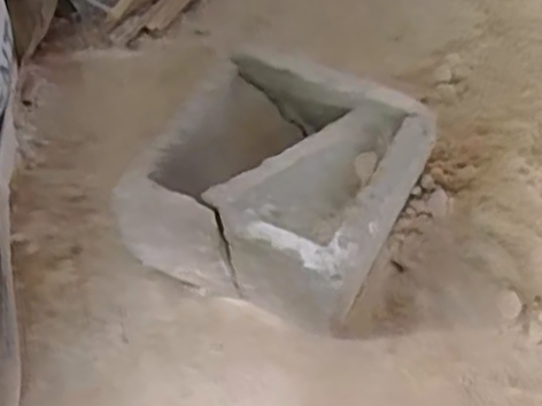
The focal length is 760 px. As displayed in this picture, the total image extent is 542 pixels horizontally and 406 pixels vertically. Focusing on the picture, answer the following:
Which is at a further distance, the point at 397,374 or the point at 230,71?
the point at 230,71

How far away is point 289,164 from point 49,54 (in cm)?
35.9

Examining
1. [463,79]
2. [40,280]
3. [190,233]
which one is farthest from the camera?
[463,79]

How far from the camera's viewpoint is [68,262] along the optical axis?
0.678 metres

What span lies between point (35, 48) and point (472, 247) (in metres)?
0.522

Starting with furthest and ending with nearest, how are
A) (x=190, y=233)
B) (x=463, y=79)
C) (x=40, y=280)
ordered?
(x=463, y=79) → (x=40, y=280) → (x=190, y=233)

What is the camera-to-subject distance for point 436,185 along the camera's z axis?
687mm

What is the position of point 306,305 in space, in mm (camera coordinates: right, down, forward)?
(27, 79, 586)

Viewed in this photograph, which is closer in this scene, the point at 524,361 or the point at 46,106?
the point at 524,361

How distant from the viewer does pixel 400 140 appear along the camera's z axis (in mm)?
618

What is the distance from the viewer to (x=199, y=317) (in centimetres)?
62.7

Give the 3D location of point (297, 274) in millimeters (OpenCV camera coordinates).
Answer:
(20, 53, 564)

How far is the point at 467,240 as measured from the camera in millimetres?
659

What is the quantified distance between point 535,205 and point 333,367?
223 millimetres

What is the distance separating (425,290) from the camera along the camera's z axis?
2.099ft

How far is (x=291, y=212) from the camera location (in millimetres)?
593

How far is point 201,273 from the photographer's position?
62.4 centimetres

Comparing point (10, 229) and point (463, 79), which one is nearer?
point (10, 229)

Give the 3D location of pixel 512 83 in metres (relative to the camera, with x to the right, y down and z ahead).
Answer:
(0.236, -0.117, 0.745)

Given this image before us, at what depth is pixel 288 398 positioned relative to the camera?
1.935 ft

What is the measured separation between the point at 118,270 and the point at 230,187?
14.4cm

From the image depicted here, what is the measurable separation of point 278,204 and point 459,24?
0.350 meters

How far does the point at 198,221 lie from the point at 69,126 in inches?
10.59
